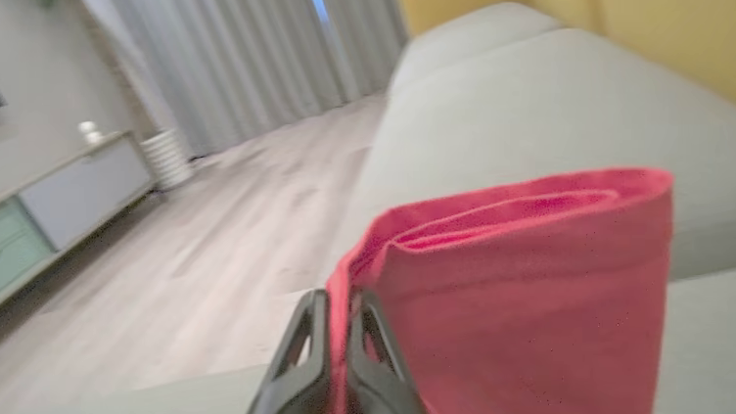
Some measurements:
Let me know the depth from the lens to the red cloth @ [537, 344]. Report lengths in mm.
127
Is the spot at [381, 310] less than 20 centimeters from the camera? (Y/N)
Y
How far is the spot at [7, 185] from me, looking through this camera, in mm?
2326
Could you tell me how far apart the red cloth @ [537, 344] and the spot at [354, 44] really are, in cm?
364.7
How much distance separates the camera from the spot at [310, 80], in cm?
371.0
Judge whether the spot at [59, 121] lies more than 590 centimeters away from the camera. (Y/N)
N
